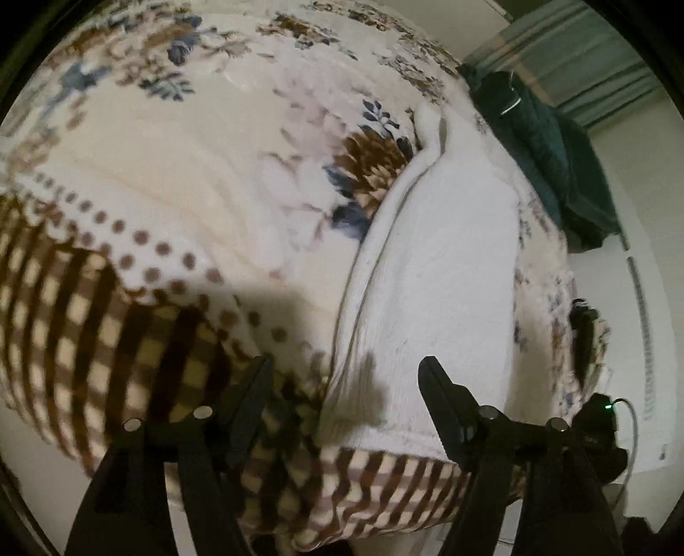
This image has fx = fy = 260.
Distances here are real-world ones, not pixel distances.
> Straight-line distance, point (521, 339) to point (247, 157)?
approx. 0.422 m
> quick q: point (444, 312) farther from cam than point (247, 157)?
yes
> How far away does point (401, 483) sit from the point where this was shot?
approx. 0.175 m
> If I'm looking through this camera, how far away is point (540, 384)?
approx. 0.353 m
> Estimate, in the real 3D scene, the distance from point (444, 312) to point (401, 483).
approx. 0.163 m
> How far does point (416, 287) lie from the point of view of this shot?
approx. 0.228 m
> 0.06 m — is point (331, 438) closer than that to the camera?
no
